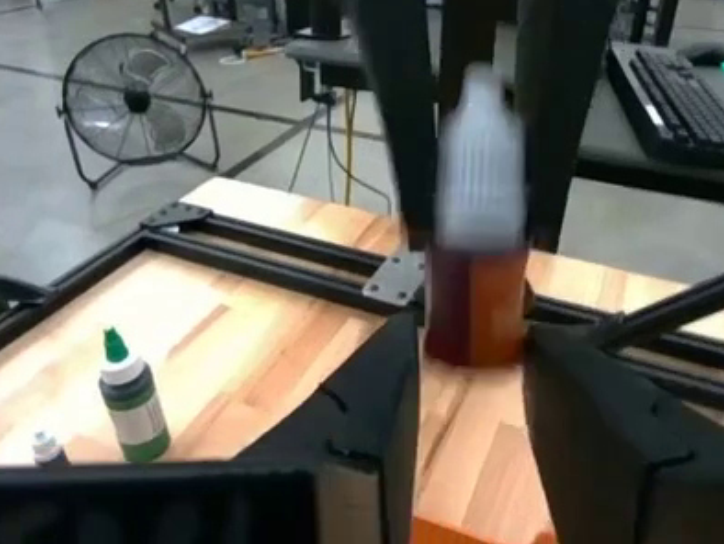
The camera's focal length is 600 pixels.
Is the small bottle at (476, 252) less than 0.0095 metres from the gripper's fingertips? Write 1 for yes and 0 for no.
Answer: 0
